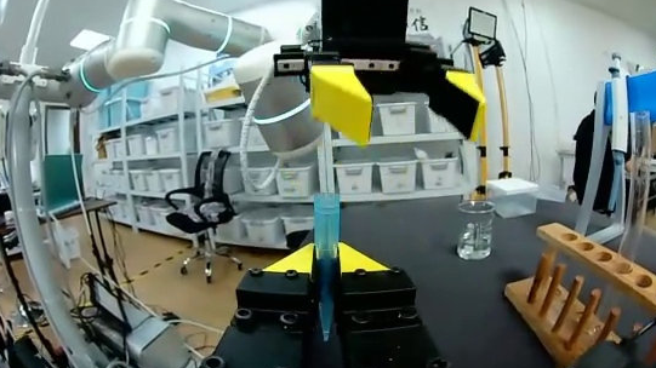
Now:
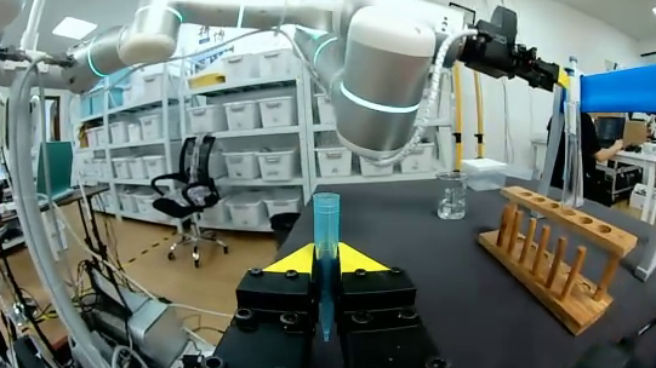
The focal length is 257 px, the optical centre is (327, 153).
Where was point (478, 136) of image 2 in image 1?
[503, 148]
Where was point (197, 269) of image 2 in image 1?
[209, 285]
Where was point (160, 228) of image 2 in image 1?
[176, 241]
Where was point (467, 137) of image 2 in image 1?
[492, 150]
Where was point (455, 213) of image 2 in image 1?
[478, 251]
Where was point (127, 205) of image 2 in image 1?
[144, 217]
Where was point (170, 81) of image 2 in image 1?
[186, 94]
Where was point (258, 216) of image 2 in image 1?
[275, 233]
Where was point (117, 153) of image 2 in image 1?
[134, 165]
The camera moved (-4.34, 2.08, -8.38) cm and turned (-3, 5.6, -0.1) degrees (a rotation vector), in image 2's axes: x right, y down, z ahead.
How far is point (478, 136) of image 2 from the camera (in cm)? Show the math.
Match in image 1: (503, 148)
Lens distortion: too large to triangulate
Estimated depth ≈ 187.5 cm
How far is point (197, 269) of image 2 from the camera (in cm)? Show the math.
Match in image 1: (209, 285)
Lens distortion: too large to triangulate
Estimated depth ≈ 154.2 cm
